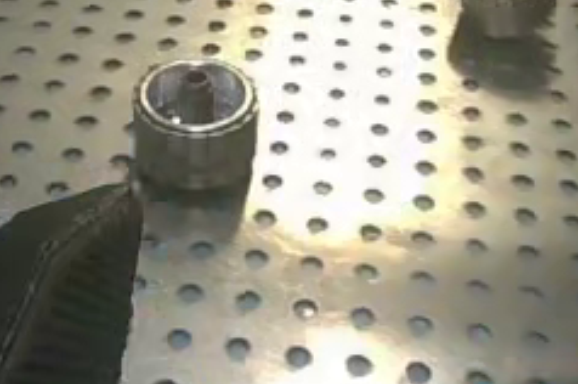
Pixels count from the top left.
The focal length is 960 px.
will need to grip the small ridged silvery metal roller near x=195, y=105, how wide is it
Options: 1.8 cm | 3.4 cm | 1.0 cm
3.4 cm
